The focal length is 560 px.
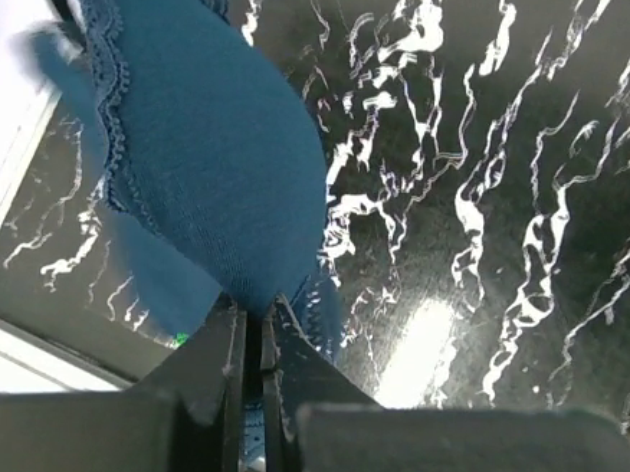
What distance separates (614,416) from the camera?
40.4cm

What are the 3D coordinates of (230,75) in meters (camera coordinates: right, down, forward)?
(-0.021, -0.039, 0.136)

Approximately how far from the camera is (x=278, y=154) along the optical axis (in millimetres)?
137

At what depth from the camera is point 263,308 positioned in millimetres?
126

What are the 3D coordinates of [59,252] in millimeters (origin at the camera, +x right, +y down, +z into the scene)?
(-192, 13, 407)

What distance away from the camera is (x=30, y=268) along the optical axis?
407 millimetres

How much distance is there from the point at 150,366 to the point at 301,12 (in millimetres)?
286

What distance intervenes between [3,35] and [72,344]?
0.740ft

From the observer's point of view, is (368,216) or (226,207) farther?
(368,216)

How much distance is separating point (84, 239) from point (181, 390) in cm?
36.3

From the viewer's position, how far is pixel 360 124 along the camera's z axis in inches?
16.25

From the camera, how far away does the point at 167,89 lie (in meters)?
0.129

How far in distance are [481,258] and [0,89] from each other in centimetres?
36.5

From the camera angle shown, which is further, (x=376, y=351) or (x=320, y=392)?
(x=376, y=351)

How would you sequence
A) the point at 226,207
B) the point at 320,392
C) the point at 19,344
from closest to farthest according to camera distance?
1. the point at 320,392
2. the point at 226,207
3. the point at 19,344

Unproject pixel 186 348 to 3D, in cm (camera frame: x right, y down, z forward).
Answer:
(-2.3, 2.0, 9.8)

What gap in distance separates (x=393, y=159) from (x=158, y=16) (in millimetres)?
295

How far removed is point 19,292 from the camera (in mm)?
407

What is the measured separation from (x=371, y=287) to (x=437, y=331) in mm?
56

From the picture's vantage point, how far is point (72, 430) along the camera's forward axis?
3.2cm

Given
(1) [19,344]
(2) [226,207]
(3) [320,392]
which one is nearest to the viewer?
(3) [320,392]

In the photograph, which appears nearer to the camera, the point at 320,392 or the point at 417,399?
the point at 320,392

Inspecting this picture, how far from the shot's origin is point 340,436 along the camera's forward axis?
34mm
